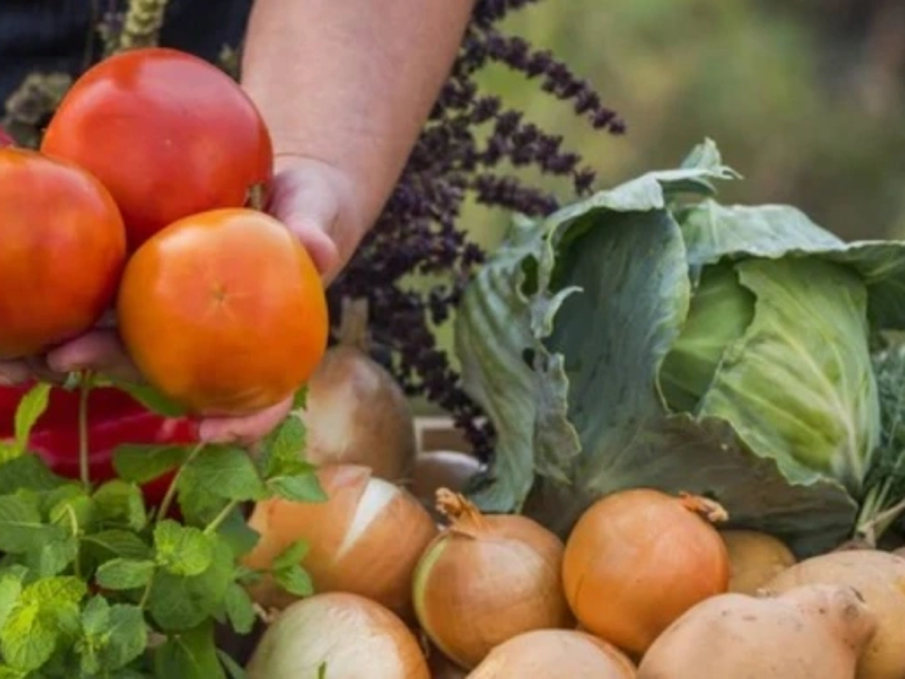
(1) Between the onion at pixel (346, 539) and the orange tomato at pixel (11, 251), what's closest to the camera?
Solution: the orange tomato
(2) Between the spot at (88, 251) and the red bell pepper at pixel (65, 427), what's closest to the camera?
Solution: the spot at (88, 251)
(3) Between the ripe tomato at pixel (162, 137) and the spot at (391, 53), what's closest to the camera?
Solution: the ripe tomato at pixel (162, 137)
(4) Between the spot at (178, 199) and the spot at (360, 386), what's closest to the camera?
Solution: the spot at (178, 199)
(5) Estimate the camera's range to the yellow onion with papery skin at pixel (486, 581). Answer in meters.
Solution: 1.27 m
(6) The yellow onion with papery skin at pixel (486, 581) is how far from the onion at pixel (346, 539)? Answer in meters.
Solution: 0.08 m
